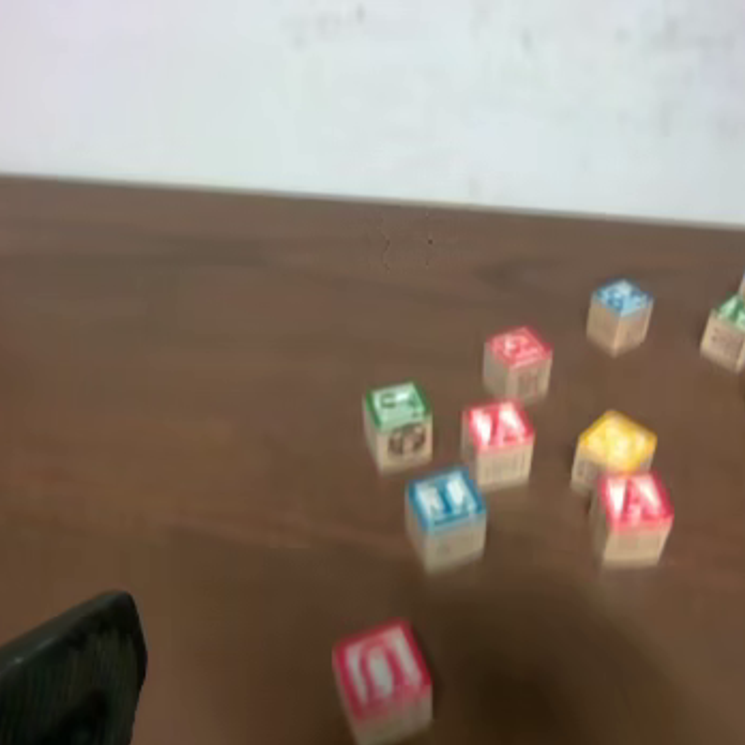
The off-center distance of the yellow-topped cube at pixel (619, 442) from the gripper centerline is 0.073 metres to the right.
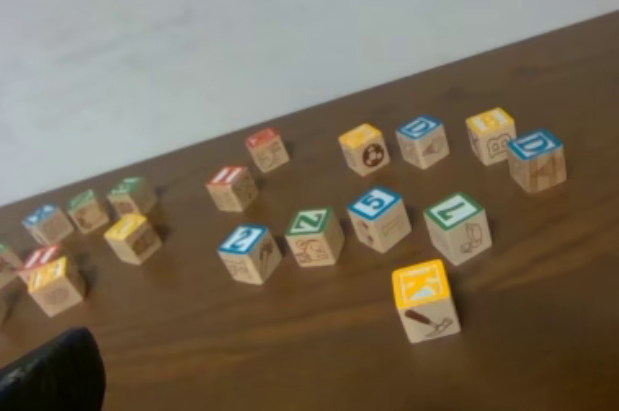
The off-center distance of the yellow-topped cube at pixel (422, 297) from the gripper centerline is 0.036 metres to the right.
